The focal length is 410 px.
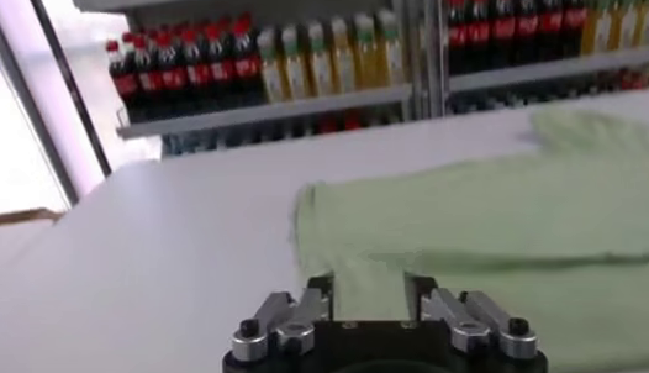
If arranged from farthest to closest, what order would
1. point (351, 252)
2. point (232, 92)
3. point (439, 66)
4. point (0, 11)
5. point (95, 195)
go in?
1. point (0, 11)
2. point (232, 92)
3. point (439, 66)
4. point (95, 195)
5. point (351, 252)

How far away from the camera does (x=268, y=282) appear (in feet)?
1.30

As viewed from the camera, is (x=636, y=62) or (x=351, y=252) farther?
(x=636, y=62)

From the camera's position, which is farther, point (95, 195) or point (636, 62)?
point (636, 62)

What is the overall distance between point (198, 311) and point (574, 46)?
130.2 cm

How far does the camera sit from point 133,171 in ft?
2.30

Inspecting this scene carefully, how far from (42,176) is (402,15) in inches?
76.24

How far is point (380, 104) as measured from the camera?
4.762 feet

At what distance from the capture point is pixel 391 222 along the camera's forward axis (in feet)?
1.47

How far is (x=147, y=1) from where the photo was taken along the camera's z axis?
111.9 centimetres

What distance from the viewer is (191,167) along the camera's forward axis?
67.4 centimetres

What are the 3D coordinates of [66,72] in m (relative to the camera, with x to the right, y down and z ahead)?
(-0.676, -0.299, 1.094)

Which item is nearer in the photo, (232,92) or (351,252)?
(351,252)

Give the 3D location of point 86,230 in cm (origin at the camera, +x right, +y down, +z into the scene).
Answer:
(-30.7, 5.7, 54.1)

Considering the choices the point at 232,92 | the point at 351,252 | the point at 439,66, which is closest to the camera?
the point at 351,252

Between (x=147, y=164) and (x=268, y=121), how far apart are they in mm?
823

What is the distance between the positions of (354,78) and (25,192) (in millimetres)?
1890

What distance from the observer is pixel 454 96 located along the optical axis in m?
1.43

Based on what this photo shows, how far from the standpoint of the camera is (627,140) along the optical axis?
0.54 meters

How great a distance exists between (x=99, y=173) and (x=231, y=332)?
6.676ft

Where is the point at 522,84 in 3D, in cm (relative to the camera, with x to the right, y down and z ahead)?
(70.6, -36.2, 140.7)

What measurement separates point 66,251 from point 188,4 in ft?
3.80

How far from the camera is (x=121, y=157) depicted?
192.3cm
